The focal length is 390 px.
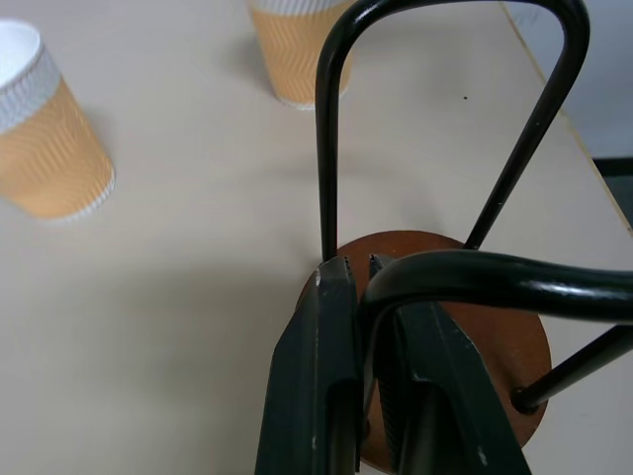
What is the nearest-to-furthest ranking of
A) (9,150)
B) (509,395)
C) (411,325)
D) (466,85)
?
(411,325) → (509,395) → (9,150) → (466,85)

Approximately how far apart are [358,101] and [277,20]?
0.075 metres

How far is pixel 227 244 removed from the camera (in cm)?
20.7

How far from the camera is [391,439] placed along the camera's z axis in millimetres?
73

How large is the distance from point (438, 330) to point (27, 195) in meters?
0.232

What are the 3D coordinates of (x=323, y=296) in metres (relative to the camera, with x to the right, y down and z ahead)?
(0.001, 0.011, 0.074)

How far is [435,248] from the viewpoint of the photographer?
0.533ft

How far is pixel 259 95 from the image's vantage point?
0.888ft

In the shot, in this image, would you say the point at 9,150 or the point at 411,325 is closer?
the point at 411,325

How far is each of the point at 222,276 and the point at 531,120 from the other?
14.9cm

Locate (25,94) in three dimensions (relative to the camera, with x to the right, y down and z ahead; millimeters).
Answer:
(-132, -66, 174)

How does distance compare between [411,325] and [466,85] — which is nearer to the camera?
[411,325]

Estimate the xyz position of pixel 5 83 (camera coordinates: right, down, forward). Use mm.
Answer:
(-136, -68, 168)

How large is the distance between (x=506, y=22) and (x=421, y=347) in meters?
0.321

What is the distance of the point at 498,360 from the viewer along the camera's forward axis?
14.0 cm

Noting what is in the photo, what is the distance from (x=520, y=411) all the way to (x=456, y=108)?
0.187 metres

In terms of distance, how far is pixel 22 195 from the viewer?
8.23 inches

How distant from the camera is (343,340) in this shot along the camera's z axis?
0.211 ft

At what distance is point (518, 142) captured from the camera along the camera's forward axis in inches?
4.70

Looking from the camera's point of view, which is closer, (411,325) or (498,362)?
(411,325)

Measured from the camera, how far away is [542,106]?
0.355ft

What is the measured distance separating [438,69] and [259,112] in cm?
12.8

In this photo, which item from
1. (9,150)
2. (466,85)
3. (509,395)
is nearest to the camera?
(509,395)
